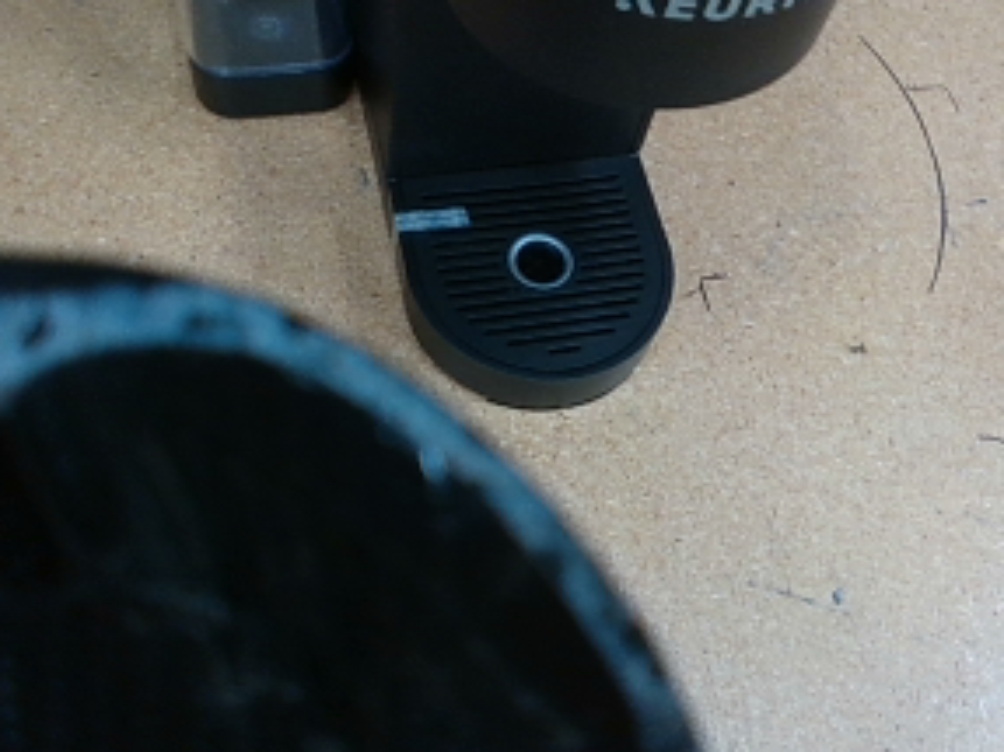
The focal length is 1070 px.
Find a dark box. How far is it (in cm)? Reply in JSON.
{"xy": [264, 29], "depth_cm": 48.4}
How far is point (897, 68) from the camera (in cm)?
57.9
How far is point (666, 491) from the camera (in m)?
0.457
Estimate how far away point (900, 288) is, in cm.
51.6
